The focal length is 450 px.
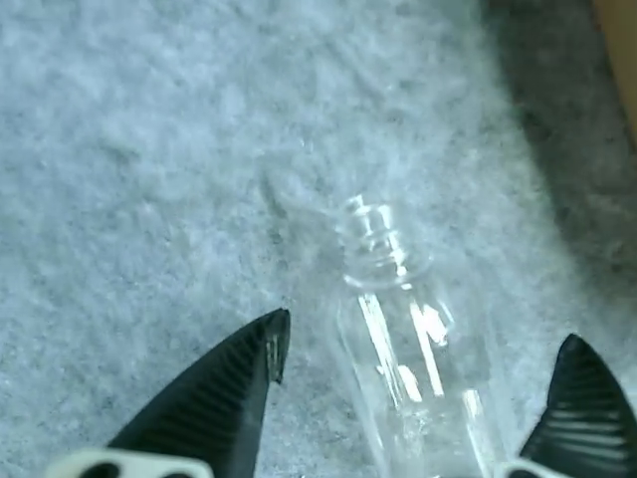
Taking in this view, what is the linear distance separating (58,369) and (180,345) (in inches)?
1.66

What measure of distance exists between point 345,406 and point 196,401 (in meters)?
0.071

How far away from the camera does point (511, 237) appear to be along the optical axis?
0.126m

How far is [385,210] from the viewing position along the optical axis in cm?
12.3

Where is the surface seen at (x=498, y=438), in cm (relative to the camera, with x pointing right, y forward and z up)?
(5.7, 15.2, -6.7)

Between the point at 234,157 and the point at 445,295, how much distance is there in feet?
0.236

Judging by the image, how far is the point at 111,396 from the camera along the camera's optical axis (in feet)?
0.488

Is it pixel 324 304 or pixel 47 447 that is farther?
pixel 47 447

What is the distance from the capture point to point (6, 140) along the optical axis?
0.385ft

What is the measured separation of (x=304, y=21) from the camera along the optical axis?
0.106 metres

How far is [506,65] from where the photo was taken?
109mm

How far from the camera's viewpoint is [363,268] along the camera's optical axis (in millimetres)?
130

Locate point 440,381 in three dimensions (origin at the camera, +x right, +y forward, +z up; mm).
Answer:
(35, 144, -46)

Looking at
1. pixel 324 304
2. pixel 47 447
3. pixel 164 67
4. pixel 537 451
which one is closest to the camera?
pixel 537 451

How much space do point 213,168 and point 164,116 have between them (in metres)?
0.017

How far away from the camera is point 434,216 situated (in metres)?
0.124

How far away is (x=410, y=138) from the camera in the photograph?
11.6cm

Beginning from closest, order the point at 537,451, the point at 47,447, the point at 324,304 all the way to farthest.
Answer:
the point at 537,451 < the point at 324,304 < the point at 47,447

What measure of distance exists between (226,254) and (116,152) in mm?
39

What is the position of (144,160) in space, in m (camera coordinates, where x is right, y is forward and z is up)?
(-0.049, 0.119, 0.021)

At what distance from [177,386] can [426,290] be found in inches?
2.89

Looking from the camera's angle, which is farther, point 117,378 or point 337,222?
point 117,378

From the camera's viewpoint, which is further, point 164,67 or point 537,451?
point 164,67
